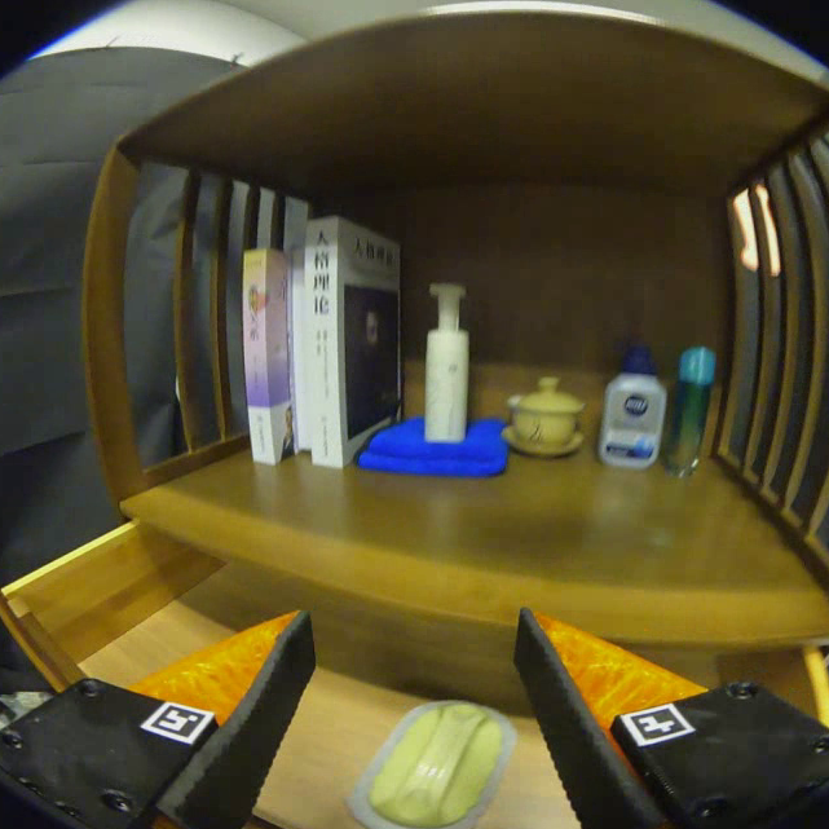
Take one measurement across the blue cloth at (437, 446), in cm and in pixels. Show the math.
Real size: about 12.9 cm
Edge pixels: (368, 444), (508, 449)
Size in the image = sqrt((508 - 368)^2 + (449 - 444)^2) = 140 px
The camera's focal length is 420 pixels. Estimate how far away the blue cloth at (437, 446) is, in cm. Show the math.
Depth = focal length * real size / size in the image = 420 * 12.9 / 140 = 38.7 cm
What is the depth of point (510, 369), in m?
0.495
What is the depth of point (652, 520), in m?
0.280
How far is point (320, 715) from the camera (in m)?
0.213
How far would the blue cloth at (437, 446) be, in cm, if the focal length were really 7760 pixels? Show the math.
Depth = focal length * real size / size in the image = 7760 * 12.9 / 140 = 715.0 cm
